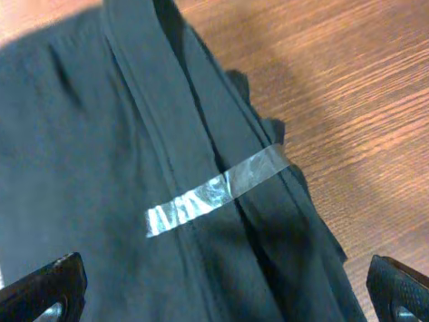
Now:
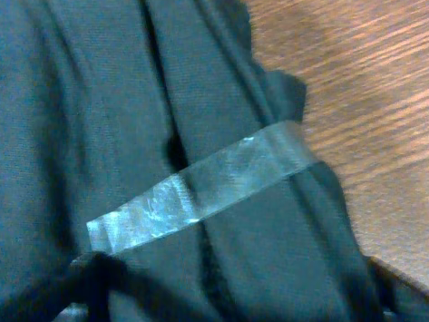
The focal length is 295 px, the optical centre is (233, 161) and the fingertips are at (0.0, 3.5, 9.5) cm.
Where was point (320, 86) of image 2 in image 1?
[294, 115]
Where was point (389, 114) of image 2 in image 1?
[337, 133]
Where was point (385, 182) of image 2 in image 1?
[336, 176]
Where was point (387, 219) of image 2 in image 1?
[337, 198]
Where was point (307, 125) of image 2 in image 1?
[287, 141]
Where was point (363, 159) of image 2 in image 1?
[322, 161]
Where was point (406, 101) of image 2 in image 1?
[348, 124]
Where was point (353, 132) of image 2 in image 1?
[315, 145]
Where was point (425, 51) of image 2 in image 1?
[359, 91]
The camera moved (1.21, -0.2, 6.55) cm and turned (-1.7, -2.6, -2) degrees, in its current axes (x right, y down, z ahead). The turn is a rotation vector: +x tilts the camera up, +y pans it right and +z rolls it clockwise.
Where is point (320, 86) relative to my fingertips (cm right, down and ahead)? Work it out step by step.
In image 1: (294, 115)
Lens distortion: small
With the camera's turn undone = (294, 115) rotated by (1.7, 2.6, 2) degrees = (310, 108)
Shift in y = 108 - 86 = 22 px
Pixels from centre = 108 - 161 = -53 px
Depth = (focal length * move down - pixels from centre * move ahead) / shift = (295 * (-0.2) - (-53) * 6.55) / 22 = (-59 - (-347.15)) / 22 = 288.15 / 22 = 13.1 cm
Right of the camera = (x - centre x) * depth / focal length = (320 - 233) * 13.1 / 295 = 3.9 cm
Down from the camera = (y - centre y) * depth / focal length = (86 - 161) * 13.1 / 295 = -3.3 cm
From the fingertips = (right, down, depth) - fingertips = (3.9, -3.3, 13.1) - (0.0, 3.5, 9.5) = (3.9, -6.8, 3.6) cm
Would closing now pinch that exact spot? no
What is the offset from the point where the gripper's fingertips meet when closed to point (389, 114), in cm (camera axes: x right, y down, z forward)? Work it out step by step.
In image 1: (337, 133)
Lens distortion: small
With the camera's turn undone = (337, 133) rotated by (1.7, 2.6, 2) degrees = (354, 128)
Shift in x = 354 - 389 = -35 px
Pixels from centre = 354 - 233 = 121 px
Depth = (focal length * move right - pixels from centre * move ahead) / shift = (295 * 1.21 - 121 * 6.55) / (-35) = (356.95 - 792.55) / (-35) = -435.6 / (-35) = 12.4 cm
Right of the camera = (x - centre x) * depth / focal length = (389 - 233) * 12.4 / 295 = 6.6 cm
Down from the camera = (y - centre y) * depth / focal length = (114 - 161) * 12.4 / 295 = -2.0 cm
From the fingertips = (right, down, depth) - fingertips = (6.6, -2.0, 12.4) - (0.0, 3.5, 9.5) = (6.6, -5.5, 2.9) cm
Would closing now pinch that exact spot? no
